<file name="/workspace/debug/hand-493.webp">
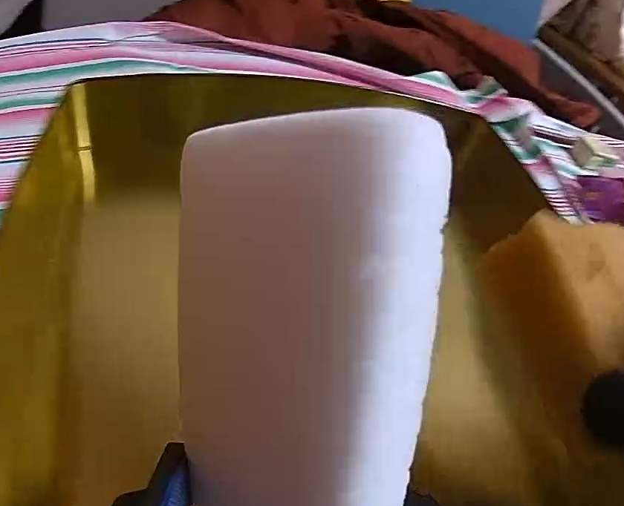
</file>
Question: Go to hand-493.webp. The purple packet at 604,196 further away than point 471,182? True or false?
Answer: True.

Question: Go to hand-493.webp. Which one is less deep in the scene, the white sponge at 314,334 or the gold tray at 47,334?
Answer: The white sponge.

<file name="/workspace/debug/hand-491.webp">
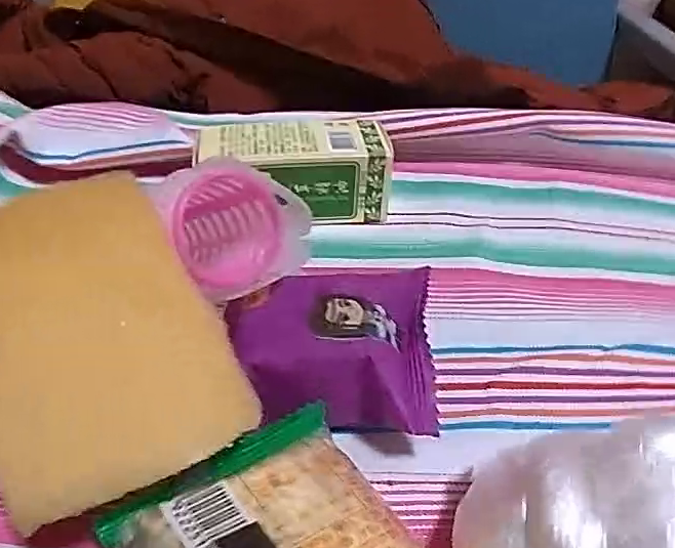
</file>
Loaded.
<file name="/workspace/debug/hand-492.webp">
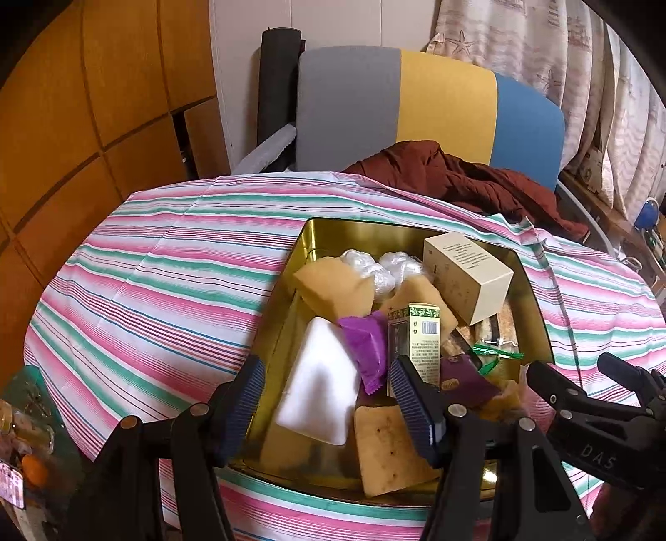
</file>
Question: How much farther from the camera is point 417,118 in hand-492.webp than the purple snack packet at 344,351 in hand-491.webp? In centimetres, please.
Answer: 57.6 centimeters.

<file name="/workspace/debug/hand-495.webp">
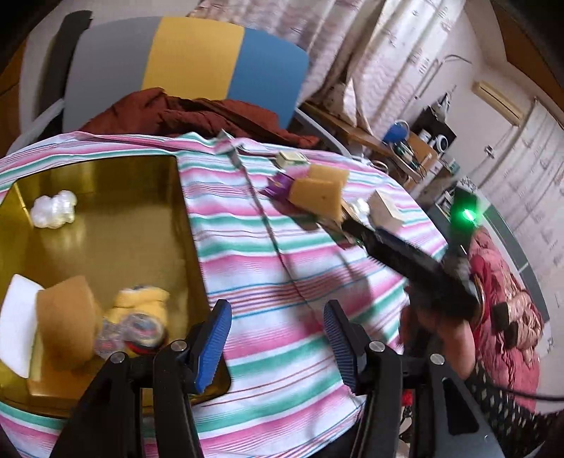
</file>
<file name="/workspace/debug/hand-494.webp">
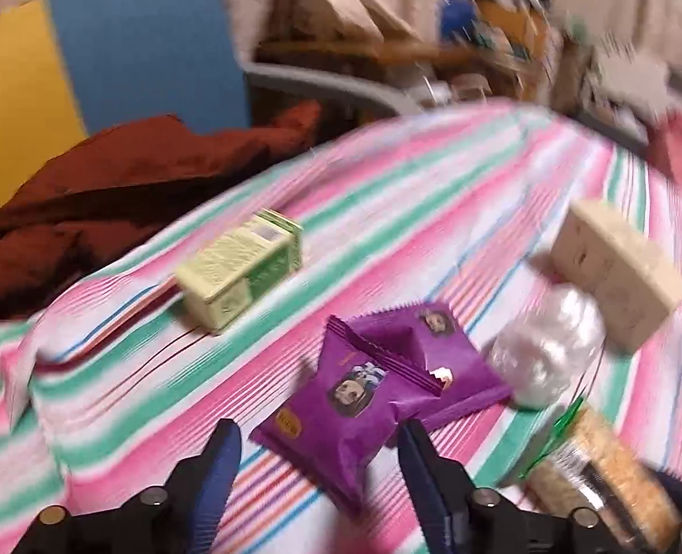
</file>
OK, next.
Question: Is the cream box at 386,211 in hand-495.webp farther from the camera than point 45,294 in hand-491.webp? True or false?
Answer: True.

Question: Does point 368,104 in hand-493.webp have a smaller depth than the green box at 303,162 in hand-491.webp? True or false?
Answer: False.

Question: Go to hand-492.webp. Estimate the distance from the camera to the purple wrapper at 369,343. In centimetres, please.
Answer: 19.0 centimeters.

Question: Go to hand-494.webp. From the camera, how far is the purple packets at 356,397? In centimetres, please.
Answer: 13.0 centimeters.

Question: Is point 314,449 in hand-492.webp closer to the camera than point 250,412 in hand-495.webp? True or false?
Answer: False.

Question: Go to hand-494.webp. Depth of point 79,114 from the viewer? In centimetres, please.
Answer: 50.9 centimeters.

